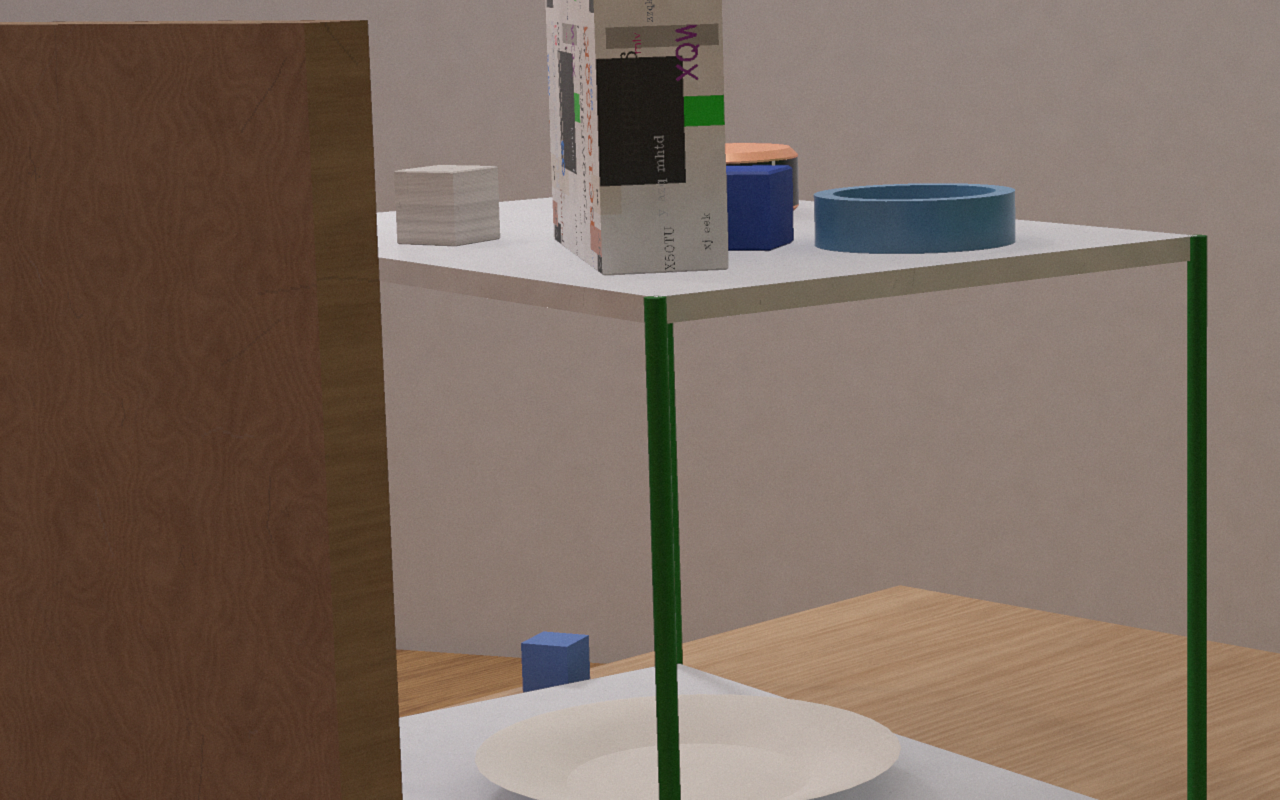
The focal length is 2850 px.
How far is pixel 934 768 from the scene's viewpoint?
4.904 feet

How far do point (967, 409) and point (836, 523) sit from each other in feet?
0.894

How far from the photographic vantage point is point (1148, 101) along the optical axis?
4.011 meters

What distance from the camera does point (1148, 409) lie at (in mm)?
4080

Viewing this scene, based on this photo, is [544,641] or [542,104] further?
[542,104]

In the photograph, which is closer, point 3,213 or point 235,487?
point 235,487

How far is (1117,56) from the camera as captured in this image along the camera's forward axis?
4017 mm

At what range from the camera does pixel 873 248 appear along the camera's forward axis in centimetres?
129.5

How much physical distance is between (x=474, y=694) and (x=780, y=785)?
2.870 m

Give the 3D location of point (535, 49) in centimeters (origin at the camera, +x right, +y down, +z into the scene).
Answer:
(-15.9, -53.3, 434.3)

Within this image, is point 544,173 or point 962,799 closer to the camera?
point 962,799

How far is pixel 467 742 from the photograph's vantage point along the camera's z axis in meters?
1.571

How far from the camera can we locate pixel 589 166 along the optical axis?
1.262m

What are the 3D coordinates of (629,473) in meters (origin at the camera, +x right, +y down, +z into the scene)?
(-0.016, 0.113, 4.395)

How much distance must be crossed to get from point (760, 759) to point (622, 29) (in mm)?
453

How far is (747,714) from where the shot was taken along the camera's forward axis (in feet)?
5.117

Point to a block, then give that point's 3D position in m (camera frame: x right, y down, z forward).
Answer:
(447,205), at (-0.093, -0.094, 1.383)

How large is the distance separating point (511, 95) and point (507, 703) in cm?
279.6
